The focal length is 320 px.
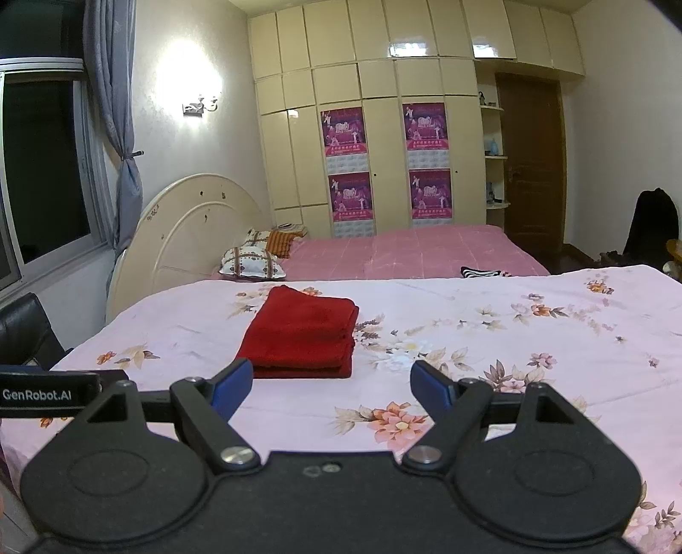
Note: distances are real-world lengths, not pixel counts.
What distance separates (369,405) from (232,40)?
295.6 cm

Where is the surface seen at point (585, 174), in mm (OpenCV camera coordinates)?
(2638, -1230, 2399)

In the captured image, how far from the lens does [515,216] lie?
3.029m

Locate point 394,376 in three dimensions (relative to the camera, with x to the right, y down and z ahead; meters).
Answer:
(0.104, 0.150, 0.538)

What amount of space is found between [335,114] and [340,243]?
1.224 metres

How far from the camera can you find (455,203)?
2730 mm

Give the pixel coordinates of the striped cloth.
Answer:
(477,273)

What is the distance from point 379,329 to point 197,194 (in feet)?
5.245

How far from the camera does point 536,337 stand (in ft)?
1.806

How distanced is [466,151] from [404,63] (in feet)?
3.205

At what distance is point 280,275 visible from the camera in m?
1.755

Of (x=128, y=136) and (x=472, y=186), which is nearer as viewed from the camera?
(x=128, y=136)

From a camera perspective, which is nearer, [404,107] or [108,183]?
[108,183]

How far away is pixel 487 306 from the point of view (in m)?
0.696

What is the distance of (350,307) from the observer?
0.740 metres

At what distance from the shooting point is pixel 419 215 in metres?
2.832

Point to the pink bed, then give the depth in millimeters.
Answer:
(426,252), 1801 millimeters

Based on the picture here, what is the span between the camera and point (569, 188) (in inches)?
108.72

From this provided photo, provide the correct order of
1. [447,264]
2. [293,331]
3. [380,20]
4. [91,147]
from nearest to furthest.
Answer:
[293,331]
[91,147]
[447,264]
[380,20]
